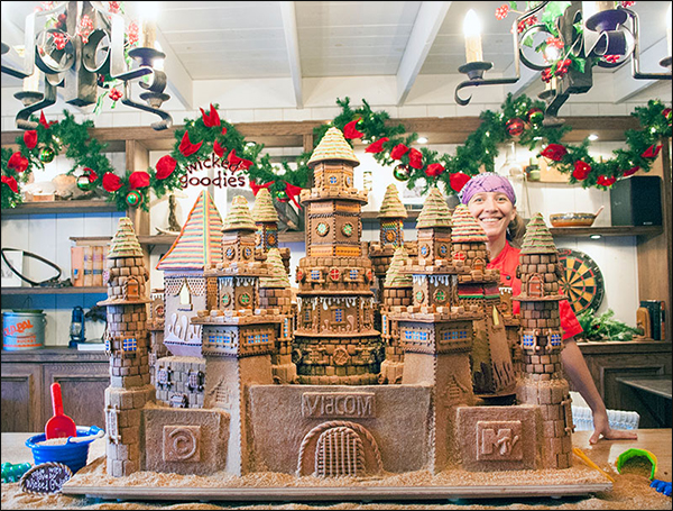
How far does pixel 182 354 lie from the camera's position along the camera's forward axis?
2.44m

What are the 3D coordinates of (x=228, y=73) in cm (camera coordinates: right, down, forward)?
(-87, -147, 441)

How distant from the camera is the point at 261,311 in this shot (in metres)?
2.27

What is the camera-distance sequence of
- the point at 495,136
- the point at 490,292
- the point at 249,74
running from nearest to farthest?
the point at 490,292, the point at 249,74, the point at 495,136

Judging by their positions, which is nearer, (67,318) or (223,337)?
(223,337)

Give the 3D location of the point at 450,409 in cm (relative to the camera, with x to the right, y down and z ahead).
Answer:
(44, 60, 213)

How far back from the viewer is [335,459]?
206cm

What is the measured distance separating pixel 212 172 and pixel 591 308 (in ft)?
13.9

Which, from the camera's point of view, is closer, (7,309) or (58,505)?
(58,505)

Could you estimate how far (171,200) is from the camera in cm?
549

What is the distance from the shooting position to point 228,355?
2199 mm

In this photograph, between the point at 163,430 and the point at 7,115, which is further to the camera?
the point at 7,115

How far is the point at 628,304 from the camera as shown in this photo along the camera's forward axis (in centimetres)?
585

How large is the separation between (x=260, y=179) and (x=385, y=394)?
3.18 metres

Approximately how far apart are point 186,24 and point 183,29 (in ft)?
0.22

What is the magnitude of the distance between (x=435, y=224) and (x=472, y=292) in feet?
1.48

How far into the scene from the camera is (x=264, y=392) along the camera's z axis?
215cm

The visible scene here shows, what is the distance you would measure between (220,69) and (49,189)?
8.16ft

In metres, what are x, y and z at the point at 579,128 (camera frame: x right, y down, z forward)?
(2.41, -1.26, 5.42)

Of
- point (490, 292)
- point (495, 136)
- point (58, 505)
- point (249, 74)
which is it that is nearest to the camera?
point (58, 505)

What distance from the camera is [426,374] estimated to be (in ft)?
7.05

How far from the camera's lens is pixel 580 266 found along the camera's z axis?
574 centimetres

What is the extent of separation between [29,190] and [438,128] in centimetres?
408
